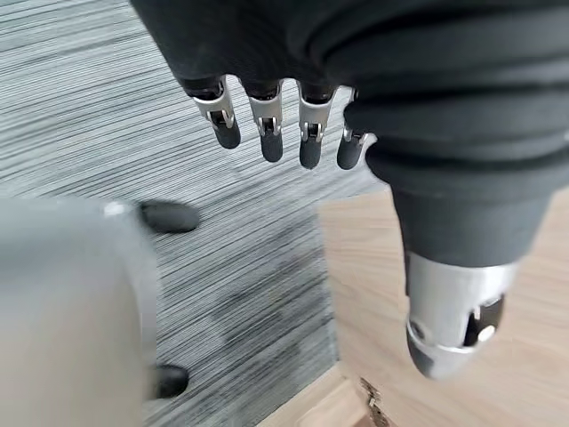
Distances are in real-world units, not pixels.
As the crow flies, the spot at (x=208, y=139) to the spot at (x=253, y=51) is 57.0 cm.
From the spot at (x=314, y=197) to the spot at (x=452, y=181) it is 63.7 cm.
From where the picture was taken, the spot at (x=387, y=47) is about 5.2 cm away.
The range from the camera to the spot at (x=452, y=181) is 6.0 cm.
